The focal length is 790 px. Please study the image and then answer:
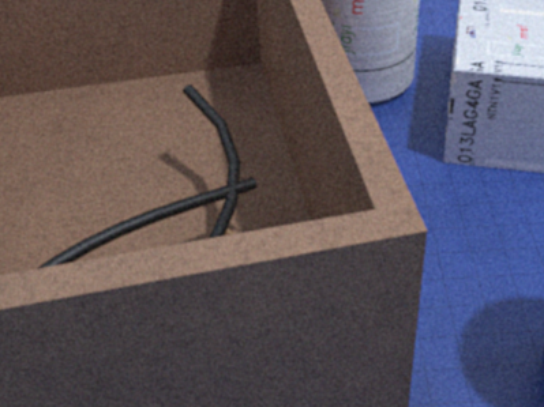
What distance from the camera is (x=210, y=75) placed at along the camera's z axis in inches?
21.15

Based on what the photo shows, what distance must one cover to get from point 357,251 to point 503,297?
0.520 feet

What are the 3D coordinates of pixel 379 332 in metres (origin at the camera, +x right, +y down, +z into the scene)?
(0.040, 0.048, 0.294)

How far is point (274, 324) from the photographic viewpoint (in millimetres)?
279

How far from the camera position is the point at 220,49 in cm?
53.3

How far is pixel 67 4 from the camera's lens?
49.3 centimetres

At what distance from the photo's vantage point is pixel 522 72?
413 millimetres

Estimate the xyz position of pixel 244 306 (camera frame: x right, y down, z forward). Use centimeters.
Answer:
(-0.9, 3.4, 26.9)

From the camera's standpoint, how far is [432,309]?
387 millimetres

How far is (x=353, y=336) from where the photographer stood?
293 mm

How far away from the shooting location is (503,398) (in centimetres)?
34.9

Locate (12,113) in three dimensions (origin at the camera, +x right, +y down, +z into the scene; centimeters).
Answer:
(-16.2, -5.7, 51.6)

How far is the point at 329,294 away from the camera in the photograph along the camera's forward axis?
27.3 cm
